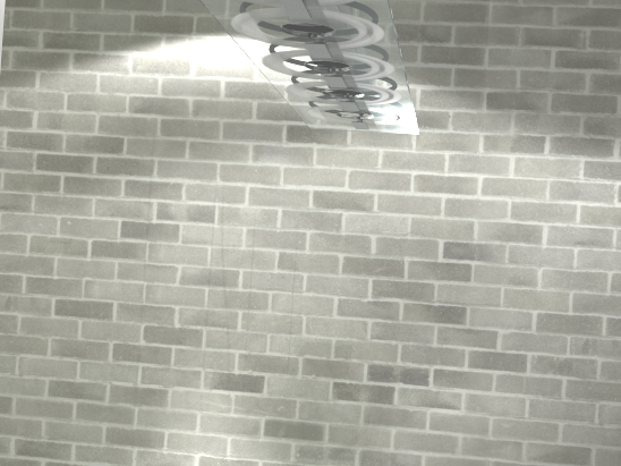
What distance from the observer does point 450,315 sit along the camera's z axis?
406 cm

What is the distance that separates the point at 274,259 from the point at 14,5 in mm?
1587

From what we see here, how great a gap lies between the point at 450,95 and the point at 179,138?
114 centimetres

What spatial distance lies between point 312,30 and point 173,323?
2.61 meters

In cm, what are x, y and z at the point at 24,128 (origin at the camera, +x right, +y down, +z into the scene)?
(-123, -45, 437)

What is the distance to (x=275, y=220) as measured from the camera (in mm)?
4188

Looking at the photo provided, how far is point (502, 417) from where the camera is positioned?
4000 mm

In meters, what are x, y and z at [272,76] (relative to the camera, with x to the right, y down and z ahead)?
(-0.08, -0.32, 2.06)

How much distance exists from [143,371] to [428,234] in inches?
52.3

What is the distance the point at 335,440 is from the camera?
4.09 m

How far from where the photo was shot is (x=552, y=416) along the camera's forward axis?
3.97 meters

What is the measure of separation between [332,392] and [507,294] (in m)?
0.82

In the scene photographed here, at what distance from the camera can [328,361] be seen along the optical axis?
13.5 ft

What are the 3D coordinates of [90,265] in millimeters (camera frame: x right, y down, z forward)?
(-938, 141, 4291)

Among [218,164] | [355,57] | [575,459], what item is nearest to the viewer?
[355,57]

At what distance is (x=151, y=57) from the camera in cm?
432

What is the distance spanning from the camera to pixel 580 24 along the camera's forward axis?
160 inches

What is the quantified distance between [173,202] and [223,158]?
281 millimetres

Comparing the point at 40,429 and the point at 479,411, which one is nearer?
the point at 479,411

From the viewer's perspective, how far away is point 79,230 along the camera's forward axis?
14.1ft

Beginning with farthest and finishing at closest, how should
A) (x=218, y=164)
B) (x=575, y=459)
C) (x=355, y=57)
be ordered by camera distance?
(x=218, y=164)
(x=575, y=459)
(x=355, y=57)

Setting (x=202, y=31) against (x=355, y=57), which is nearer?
(x=355, y=57)
